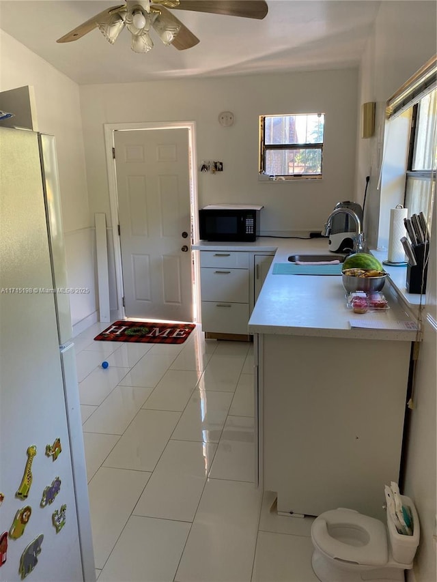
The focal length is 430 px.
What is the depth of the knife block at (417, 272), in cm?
173.8
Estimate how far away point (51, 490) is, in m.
1.241
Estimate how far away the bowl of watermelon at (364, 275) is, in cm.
210.7
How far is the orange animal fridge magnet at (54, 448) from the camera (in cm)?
125.5
